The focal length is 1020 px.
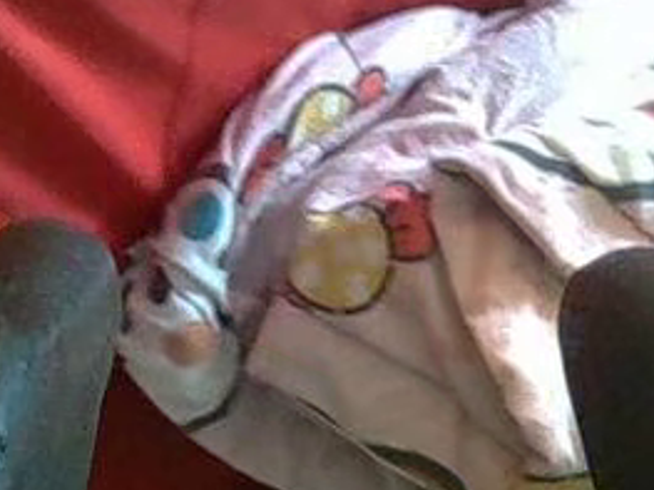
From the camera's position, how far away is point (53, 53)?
1.367 ft

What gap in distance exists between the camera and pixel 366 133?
0.611m

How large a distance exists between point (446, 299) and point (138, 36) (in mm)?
203

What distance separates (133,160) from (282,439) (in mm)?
178

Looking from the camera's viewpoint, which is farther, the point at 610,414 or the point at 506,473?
the point at 506,473

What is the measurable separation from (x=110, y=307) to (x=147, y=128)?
43.2 centimetres

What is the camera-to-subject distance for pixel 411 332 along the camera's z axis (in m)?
0.524

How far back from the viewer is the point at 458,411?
520 millimetres

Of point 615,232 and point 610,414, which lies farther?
point 615,232

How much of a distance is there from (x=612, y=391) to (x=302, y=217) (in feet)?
1.544

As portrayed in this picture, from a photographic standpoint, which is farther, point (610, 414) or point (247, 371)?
point (247, 371)

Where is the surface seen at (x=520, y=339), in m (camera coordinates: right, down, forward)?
(0.093, 0.046, 0.491)

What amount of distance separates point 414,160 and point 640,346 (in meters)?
0.507

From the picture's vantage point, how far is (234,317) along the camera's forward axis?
550 millimetres

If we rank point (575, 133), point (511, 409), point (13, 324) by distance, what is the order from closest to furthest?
1. point (13, 324)
2. point (511, 409)
3. point (575, 133)

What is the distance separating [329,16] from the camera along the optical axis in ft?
2.087

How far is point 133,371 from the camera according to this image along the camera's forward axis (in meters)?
0.537

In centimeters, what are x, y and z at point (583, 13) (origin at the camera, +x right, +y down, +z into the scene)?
(17.0, -15.5, 67.9)

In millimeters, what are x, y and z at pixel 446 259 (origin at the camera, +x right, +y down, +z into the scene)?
(61, 8, 526)

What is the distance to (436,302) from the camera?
0.521 m

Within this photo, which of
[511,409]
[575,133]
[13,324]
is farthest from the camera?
[575,133]

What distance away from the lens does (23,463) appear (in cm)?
6.6
